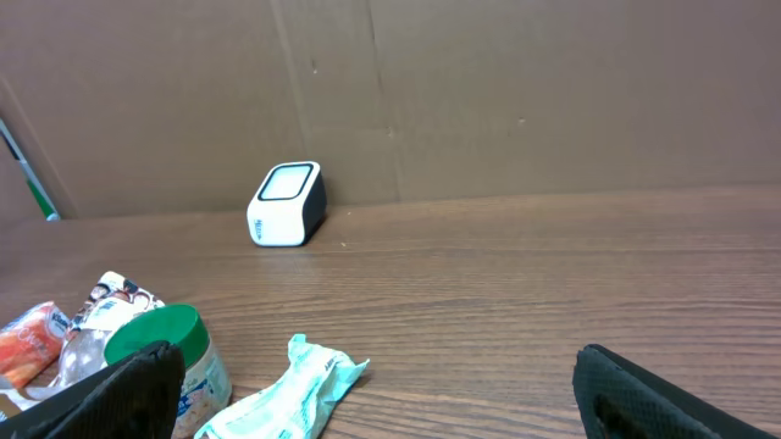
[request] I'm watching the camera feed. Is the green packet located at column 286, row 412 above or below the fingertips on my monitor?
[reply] below
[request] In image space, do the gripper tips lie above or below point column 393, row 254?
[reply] below
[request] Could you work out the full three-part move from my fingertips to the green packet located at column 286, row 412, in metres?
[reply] left 0.071 meters, then down 0.168 meters, then forward 0.122 meters
